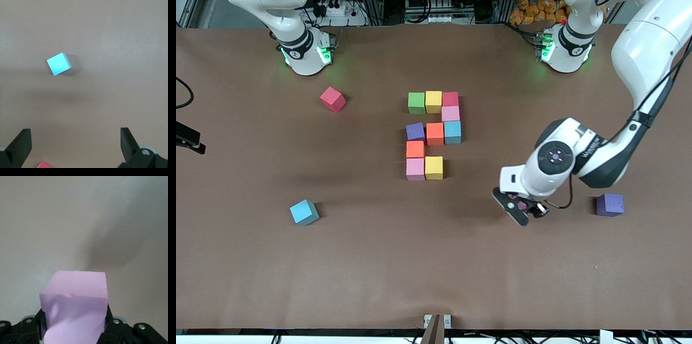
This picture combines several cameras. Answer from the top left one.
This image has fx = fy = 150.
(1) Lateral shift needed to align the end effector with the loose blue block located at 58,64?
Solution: 7.7 cm to the left
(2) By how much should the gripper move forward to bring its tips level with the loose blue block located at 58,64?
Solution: 35.2 cm
